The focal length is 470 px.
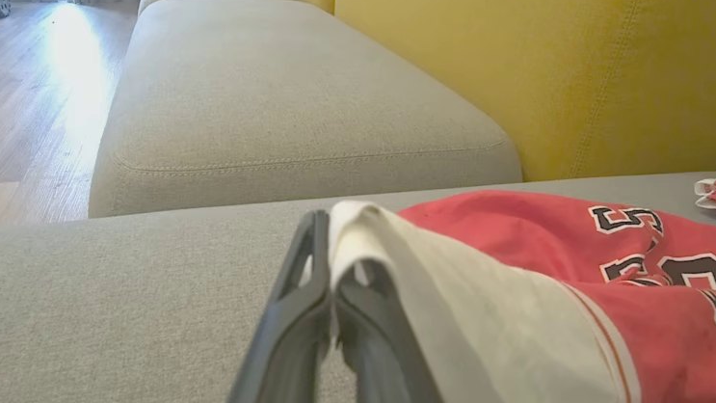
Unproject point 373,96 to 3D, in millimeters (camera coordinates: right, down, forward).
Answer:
(21, -149, 668)

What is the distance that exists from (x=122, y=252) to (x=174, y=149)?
0.752 ft

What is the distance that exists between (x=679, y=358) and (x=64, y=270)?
1.082 ft

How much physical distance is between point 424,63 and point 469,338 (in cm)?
92.4

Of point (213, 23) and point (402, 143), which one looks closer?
point (402, 143)

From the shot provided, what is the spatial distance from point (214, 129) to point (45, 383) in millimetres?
376

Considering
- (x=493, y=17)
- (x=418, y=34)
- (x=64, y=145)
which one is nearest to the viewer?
(x=493, y=17)

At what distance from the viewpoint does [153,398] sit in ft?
0.699

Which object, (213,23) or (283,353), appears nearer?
(283,353)

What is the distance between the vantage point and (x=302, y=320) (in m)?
0.073

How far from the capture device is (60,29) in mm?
2336

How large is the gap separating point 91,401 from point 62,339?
0.157 feet

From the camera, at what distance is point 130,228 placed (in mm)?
349

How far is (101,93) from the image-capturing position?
161.0 cm

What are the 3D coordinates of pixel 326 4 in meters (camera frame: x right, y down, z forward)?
(-0.108, -0.671, 1.574)

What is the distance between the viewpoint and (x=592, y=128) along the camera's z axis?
63.1 centimetres

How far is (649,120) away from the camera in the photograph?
62.9 cm

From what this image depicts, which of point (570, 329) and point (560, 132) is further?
point (560, 132)

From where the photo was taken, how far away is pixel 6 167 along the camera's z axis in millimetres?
1110

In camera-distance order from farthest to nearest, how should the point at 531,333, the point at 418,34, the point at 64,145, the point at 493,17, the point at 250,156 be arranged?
1. the point at 64,145
2. the point at 418,34
3. the point at 493,17
4. the point at 250,156
5. the point at 531,333

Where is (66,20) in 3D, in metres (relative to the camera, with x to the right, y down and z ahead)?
(-1.668, -1.038, 2.543)

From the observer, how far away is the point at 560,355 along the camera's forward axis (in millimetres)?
139

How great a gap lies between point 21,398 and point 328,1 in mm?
1561
